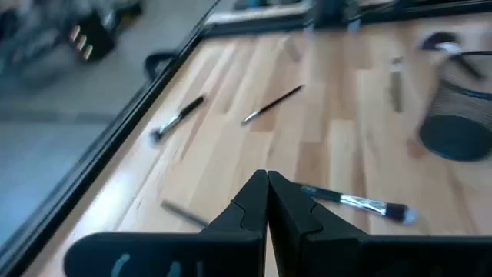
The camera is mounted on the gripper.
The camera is 0.274 m above the tabletop.
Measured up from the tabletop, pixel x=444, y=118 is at 0.053 m.
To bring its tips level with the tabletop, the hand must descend 0.183 m.
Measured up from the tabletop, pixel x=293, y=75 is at 0.000 m.
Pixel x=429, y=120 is 0.034 m above the tabletop.
